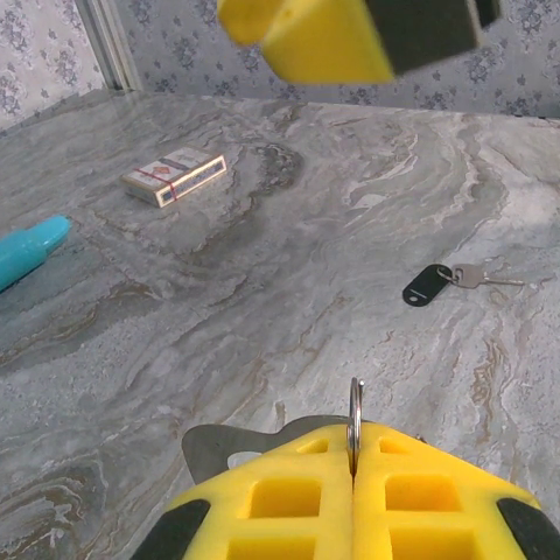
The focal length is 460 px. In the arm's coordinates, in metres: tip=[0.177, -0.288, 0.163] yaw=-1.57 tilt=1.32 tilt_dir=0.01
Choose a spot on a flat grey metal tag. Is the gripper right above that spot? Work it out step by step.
Flat grey metal tag: at (228, 446)
Spot straight below the gripper: (350, 452)
Gap right in the image ≈ -0.076 m
Gap up in the image ≈ 0.087 m
Image right, in the arm's axes = (cos(yaw), sin(yaw)) = (cos(-1.57), sin(-1.57)) = (0.001, -1.000)
Image up, in the arm's axes = (-sin(yaw), cos(yaw)) = (1.000, 0.001)
Move = gap right · image right + gap up · image up = -0.076 · (0.001, -1.000) + 0.087 · (1.000, 0.001) = (0.087, 0.076) m
Target = tip + move = (0.177, -0.288) + (0.087, 0.076) = (0.264, -0.212) m
Distance to move = √(0.087² + 0.076²) = 0.116 m
Lined up (within 0.02 m)? 0.116 ≥ 0.02, so no
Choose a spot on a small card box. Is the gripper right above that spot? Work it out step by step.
Small card box: at (175, 175)
Spot straight below the gripper: (350, 452)
Gap right in the image ≈ -0.179 m
Gap up in the image ≈ 0.363 m
Image right, in the arm's axes = (cos(yaw), sin(yaw)) = (cos(-1.57), sin(-1.57)) = (0.001, -1.000)
Image up, in the arm's axes = (-sin(yaw), cos(yaw)) = (1.000, 0.001)
Move = gap right · image right + gap up · image up = -0.179 · (0.001, -1.000) + 0.363 · (1.000, 0.001) = (0.363, 0.179) m
Target = tip + move = (0.177, -0.288) + (0.363, 0.179) = (0.540, -0.109) m
Distance to move = √(0.363² + 0.179²) = 0.405 m
Lined up (within 0.02 m)? 0.405 ≥ 0.02, so no
